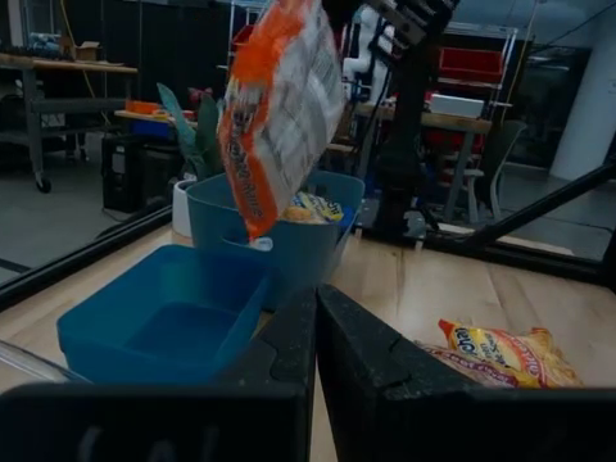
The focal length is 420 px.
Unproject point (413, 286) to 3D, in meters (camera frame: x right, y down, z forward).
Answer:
(0.151, 0.081, 0.608)

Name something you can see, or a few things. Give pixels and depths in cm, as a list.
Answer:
- empty teal bin (162, 322): 42.8 cm

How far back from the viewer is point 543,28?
412.6cm

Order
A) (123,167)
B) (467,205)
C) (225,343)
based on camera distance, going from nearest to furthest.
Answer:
(225,343) → (467,205) → (123,167)

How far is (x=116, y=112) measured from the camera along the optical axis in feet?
10.95

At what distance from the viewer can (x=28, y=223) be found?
8.491 ft

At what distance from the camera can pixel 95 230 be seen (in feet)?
8.73

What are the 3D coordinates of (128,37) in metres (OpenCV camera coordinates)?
(-1.678, -1.808, 3.777)

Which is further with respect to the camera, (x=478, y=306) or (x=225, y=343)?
(x=478, y=306)

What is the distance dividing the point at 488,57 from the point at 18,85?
400.1cm

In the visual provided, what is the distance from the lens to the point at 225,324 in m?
0.44

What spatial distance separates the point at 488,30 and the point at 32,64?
372.2 cm

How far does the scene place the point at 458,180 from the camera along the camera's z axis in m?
2.47

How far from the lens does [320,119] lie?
0.23 metres

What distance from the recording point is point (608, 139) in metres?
4.16

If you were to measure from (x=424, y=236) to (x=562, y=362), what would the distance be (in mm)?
364

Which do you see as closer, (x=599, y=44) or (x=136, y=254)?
(x=136, y=254)

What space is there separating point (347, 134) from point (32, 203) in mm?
2335
